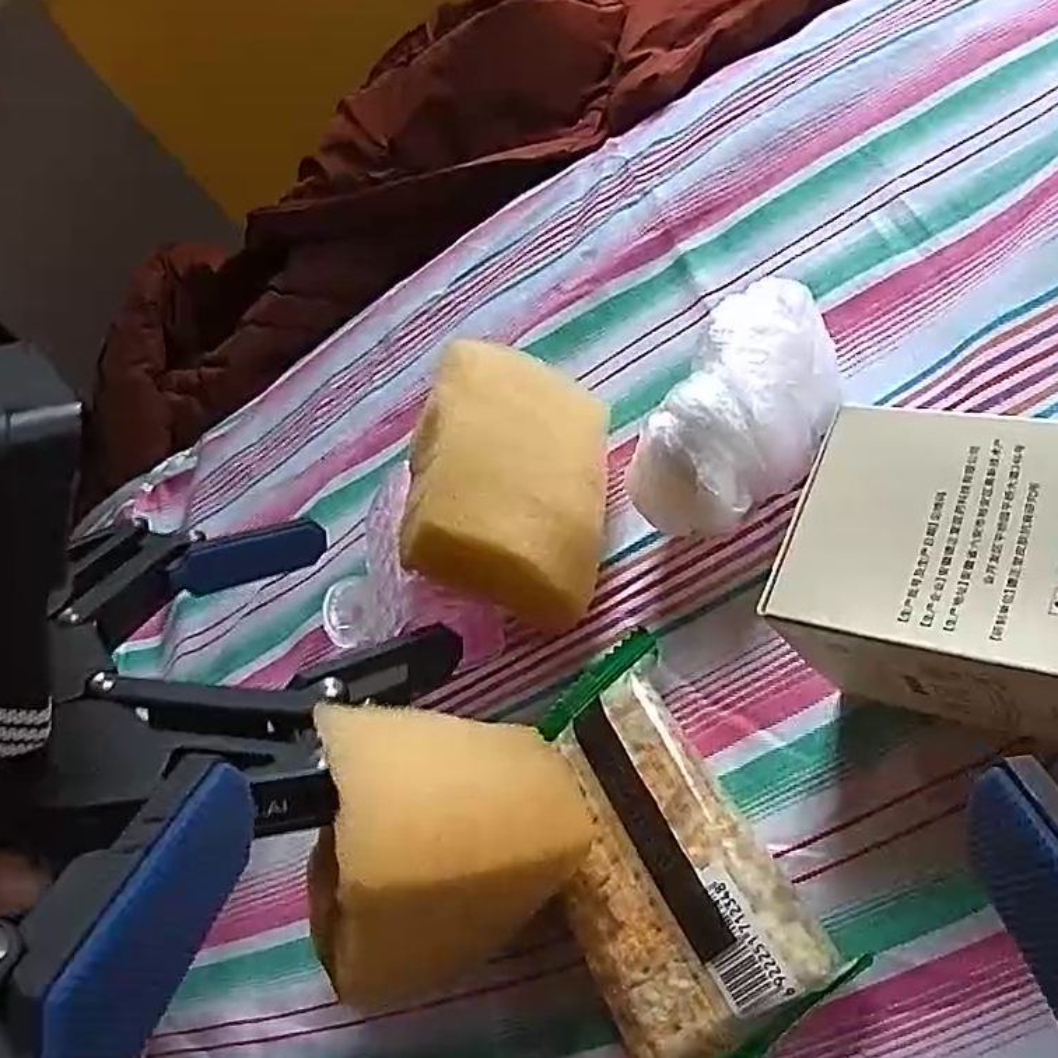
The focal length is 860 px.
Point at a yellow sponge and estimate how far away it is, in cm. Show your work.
Pixel: (507, 454)
Endpoints: (485, 597), (534, 360)
Apparent size = √((534 - 485)² + (597 - 360)²) = 242 px
Actual size ≈ 6.9 cm
Depth = focal length · actual size / apparent size = 860 · 6.9 / 242 = 24.5 cm
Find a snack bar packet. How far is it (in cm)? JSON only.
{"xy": [700, 946], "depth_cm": 16.3}
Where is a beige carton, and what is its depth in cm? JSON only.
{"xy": [1043, 580], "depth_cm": 13.4}
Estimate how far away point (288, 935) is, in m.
0.248
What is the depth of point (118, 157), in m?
0.797
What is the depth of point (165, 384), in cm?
57.4
